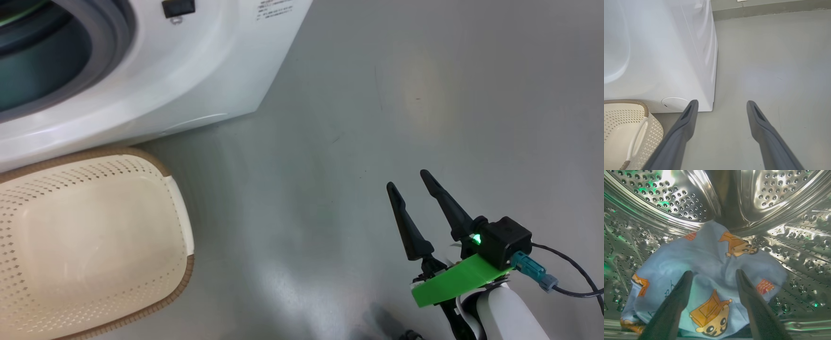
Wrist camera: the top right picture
The point at (799, 33) has a depth from the camera of 61.4 cm.
The camera is separated from the wall skirting seen at (783, 6) by 72.8 cm.
In the comparison between the point at (654, 51) and the round service cap seen at (675, 104), the closer to the camera is the point at (654, 51).
Seen from the camera, the point at (680, 37) lies at a depth of 20.4 cm.
Of the point at (807, 92) and the point at (666, 41), the one with the larger depth is the point at (807, 92).
The point at (706, 123) lies at roughly 40.9 cm from the camera.
